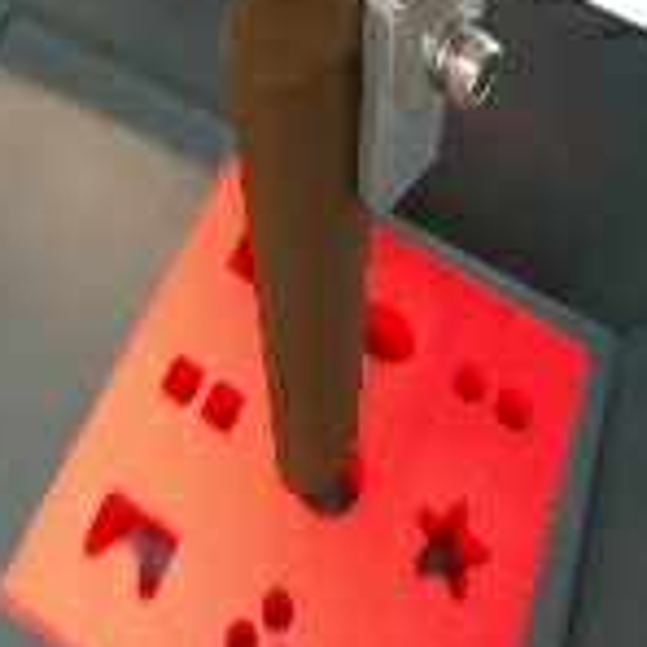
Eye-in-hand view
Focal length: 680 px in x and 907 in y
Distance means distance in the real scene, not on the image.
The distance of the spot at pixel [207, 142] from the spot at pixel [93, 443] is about 19.9 cm.
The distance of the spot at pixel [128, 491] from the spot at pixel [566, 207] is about 28.3 cm.
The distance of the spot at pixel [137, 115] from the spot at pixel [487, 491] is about 31.4 cm.
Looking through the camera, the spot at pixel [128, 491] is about 34.6 cm away.
